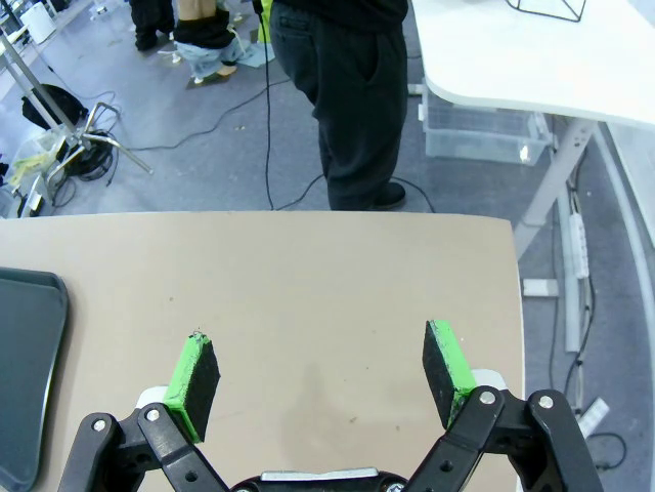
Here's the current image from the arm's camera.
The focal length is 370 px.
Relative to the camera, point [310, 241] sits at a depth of thirty-four centimetres.
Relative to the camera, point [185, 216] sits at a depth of thirty-nine centimetres.
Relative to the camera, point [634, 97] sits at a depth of thirty-seven centimetres.
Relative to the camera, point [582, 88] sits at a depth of thirty-nine centimetres.
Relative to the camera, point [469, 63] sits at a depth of forty-five centimetres.
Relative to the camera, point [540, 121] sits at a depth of one hundred twenty-five centimetres.
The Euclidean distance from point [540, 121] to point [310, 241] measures one hundred thirty-four centimetres.
